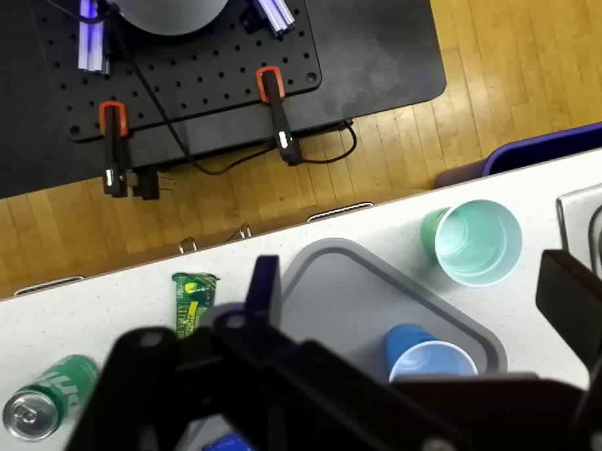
If I'm looking through this camera, how far away is the surface at column 160, row 333?
a) 59 millimeters
b) 111 millimeters
b) 111 millimeters
Tell me if the surface at column 233, row 222 is farther away than the surface at column 50, row 12.
a) Yes
b) No
a) Yes
If I'm looking through this camera, how far away is the surface at column 255, row 194?
a) 611 millimeters
b) 396 millimeters
c) 942 millimeters
d) 1455 millimeters
d) 1455 millimeters
Distance of the surface at column 208, row 17 from camera < 1000 millimeters?
a) Yes
b) No
a) Yes
depth from camera for the surface at column 131, row 113
a) 1593 millimeters
b) 563 millimeters
c) 947 millimeters
b) 563 millimeters
